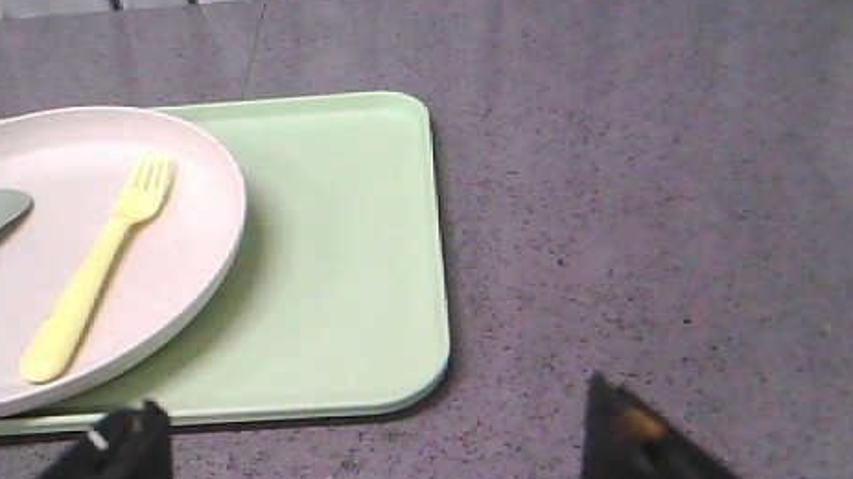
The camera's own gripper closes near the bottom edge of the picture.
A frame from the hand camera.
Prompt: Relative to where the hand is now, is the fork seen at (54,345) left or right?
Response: Left, no doubt.

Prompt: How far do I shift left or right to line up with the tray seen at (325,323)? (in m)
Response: Probably 0.018 m left.

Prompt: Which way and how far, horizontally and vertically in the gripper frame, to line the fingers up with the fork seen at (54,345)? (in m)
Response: You'd move 0.147 m left and 0.138 m down.

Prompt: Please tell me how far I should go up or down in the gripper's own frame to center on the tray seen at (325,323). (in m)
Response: It's 0.127 m down.

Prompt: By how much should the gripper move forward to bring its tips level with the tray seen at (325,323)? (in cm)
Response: 28.7 cm or so.

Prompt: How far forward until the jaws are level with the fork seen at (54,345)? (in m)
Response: 0.285 m forward.

